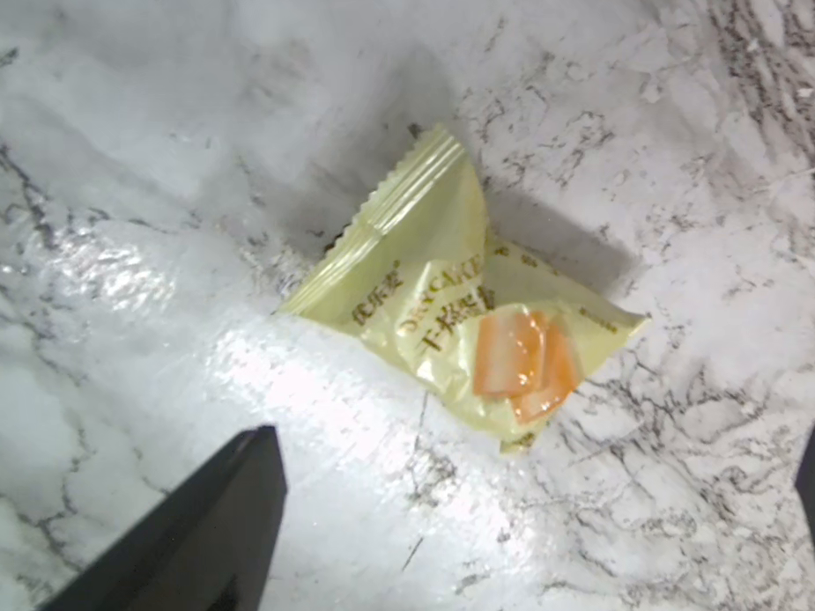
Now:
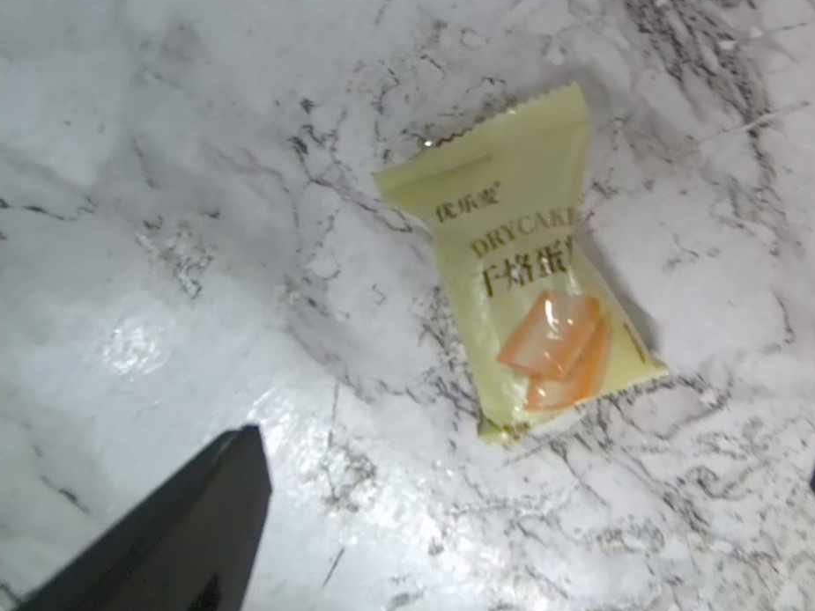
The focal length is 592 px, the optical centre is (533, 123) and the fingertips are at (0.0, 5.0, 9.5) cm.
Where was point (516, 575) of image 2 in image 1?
[570, 558]
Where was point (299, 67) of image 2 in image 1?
[409, 91]
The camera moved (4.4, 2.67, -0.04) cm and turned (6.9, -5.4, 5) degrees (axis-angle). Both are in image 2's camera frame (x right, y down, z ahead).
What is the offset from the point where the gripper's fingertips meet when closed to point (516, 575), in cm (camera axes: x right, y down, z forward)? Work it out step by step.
In image 1: (570, 558)
Lens distortion: small
Without the rotation = (570, 558) rotated by (-6.9, 5.4, -5) degrees = (679, 678)
Shift in x = 679 - 516 = 163 px
Pixels from centre = 679 - 533 = 146 px
Depth = (focal length · move right - pixels from centre · move ahead) / shift = (592 · 4.4 - 146 · (-0.04)) / 163 = (2604.8 - (-5.84)) / 163 = 2610.64 / 163 = 16.0 cm
Right of the camera ≈ -0.5 cm
Down from the camera ≈ 11.4 cm
Offset = (right, down, depth) - fingertips = (-0.5, 11.4, 16.0) - (0.0, 5.0, 9.5) = (-0.5, 6.4, 6.5) cm
Would closing now pinch that exact spot? no
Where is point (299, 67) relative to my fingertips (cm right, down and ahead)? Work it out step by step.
In image 1: (409, 91)
Lens distortion: small
Without the rotation = (409, 91) rotated by (-6.9, 5.4, -5) degrees = (467, 171)
Shift in x = 467 - 299 = 168 px
Pixels from centre = 467 - 533 = -66 px
Depth = (focal length · move right - pixels from centre · move ahead) / shift = (592 · 4.4 - (-66) · (-0.04)) / 168 = (2604.8 - 2.64) / 168 = 2602.16 / 168 = 15.5 cm
Right of the camera = (x - centre x) · depth / focal length = (299 - 533) · 15.5 / 592 = -6.1 cm
Down from the camera = (y - centre y) · depth / focal length = (67 - 123) · 15.5 / 592 = -1.5 cm
Offset = (right, down, depth) - fingertips = (-6.1, -1.5, 15.5) - (0.0, 5.0, 9.5) = (-6.1, -6.5, 6.0) cm
Would closing now pinch that exact spot? no
